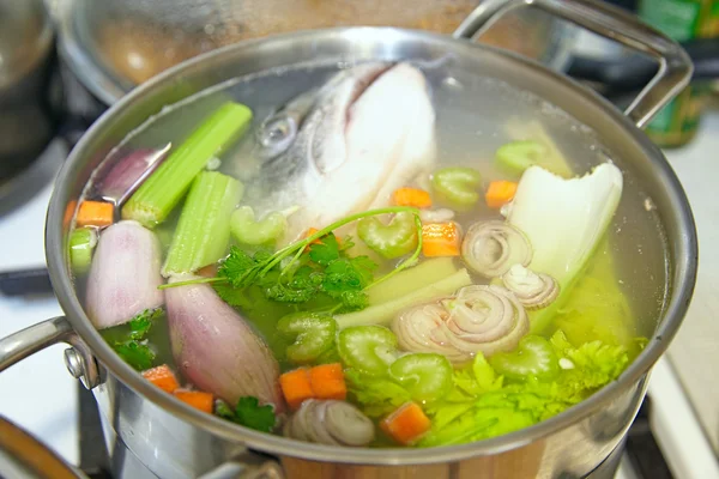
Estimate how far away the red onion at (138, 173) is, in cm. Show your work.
Opposite edges: (170, 142), (112, 203)
Real span ≈ 3.8 cm
Span in the image = √((170 − 112)² + (203 − 142)²) = 84 px
Focal length ≈ 1220 px
Depth = focal length × real span / span in the image = 1220 × 3.8 / 84 = 55.2 cm
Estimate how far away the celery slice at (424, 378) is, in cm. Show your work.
Opposite edges: (390, 375), (452, 375)
Real span ≈ 2.4 cm
Span in the image = 452 − 390 = 62 px
Depth = focal length × real span / span in the image = 1220 × 2.4 / 62 = 47.2 cm
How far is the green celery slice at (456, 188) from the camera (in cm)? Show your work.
Opposite edges: (430, 183), (482, 183)
Real span ≈ 2.3 cm
Span in the image = 482 − 430 = 52 px
Depth = focal length × real span / span in the image = 1220 × 2.3 / 52 = 54.0 cm
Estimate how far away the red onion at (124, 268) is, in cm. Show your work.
Opposite edges: (124, 220), (124, 323)
Real span ≈ 4.2 cm
Span in the image = 323 − 220 = 103 px
Depth = focal length × real span / span in the image = 1220 × 4.2 / 103 = 49.7 cm
